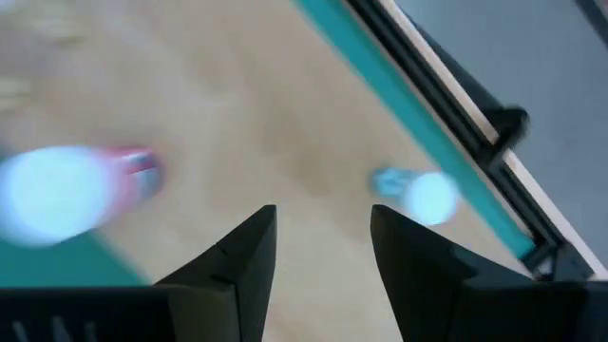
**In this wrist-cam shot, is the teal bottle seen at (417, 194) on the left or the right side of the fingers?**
Right.

